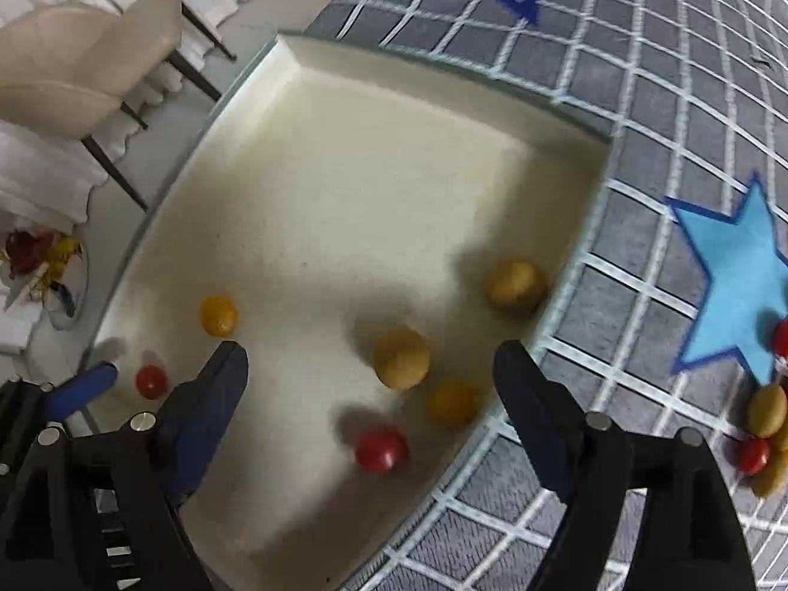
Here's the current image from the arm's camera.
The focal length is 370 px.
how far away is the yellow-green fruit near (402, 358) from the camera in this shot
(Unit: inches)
5.7 in
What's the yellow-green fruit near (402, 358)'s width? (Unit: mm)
23 mm
